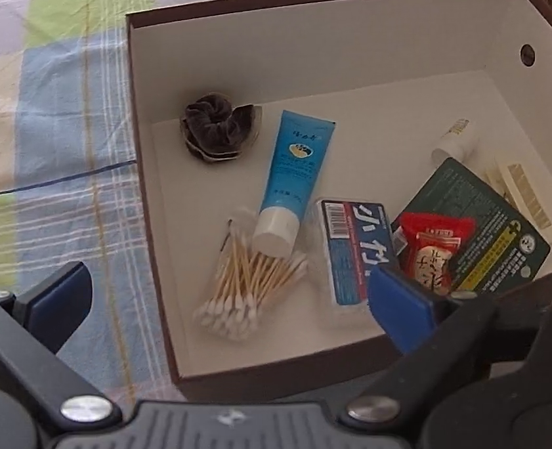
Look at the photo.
In camera coordinates, the surface at (298,360) has a depth of 20 centimeters.
From the viewpoint of this photo, the surface at (25,256) is 34 centimeters away.
The depth of the surface at (137,316) is 33 centimeters.
